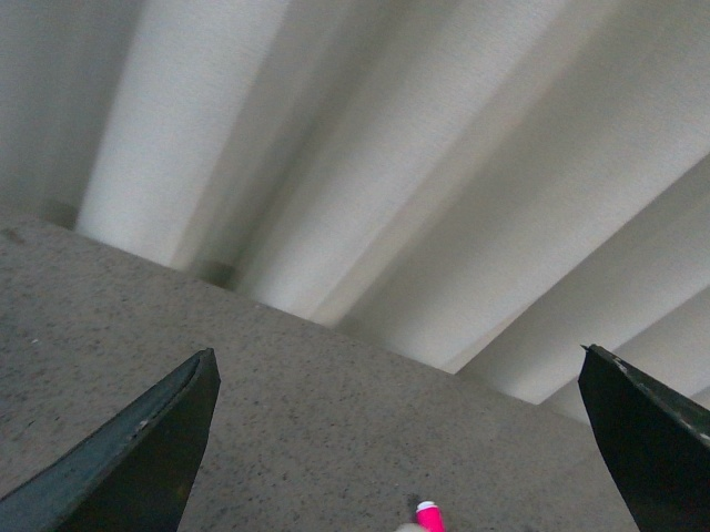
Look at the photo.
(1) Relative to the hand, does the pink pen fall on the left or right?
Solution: right
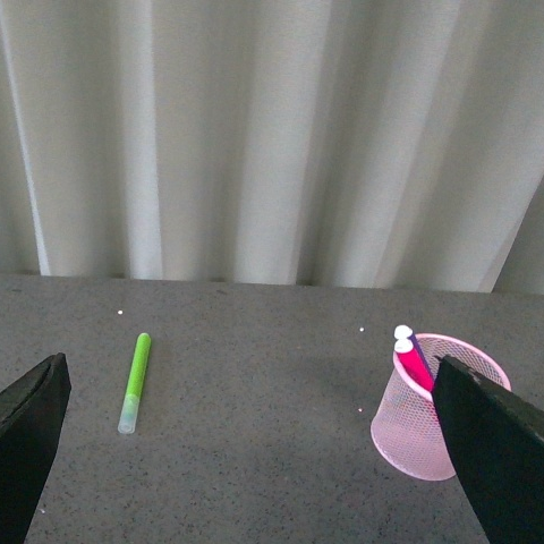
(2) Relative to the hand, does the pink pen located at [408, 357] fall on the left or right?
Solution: right
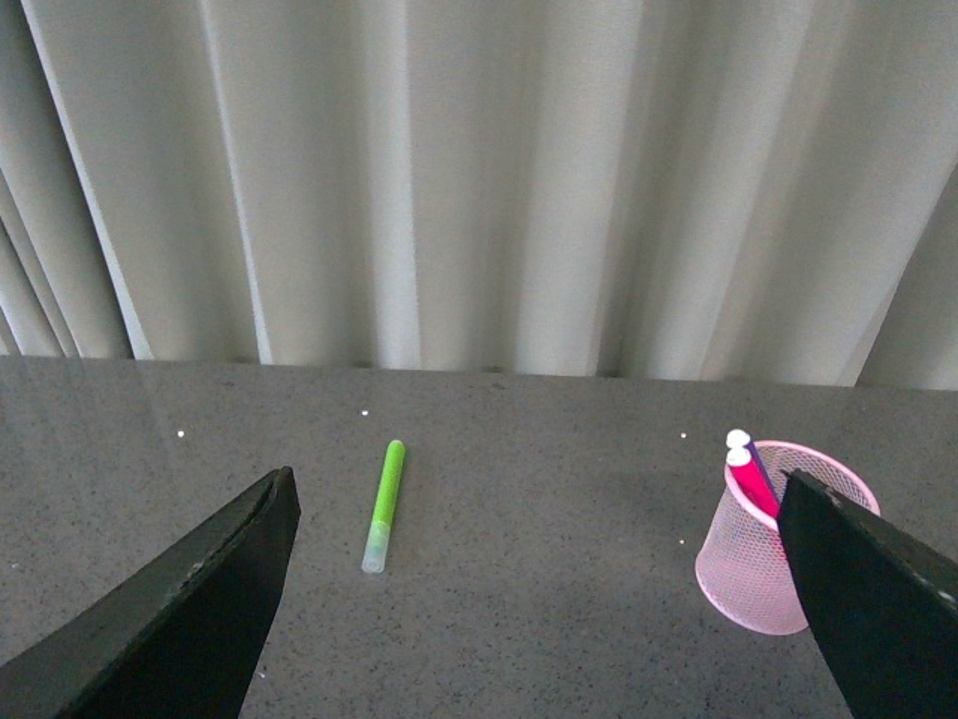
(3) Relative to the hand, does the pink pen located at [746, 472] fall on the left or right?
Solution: right
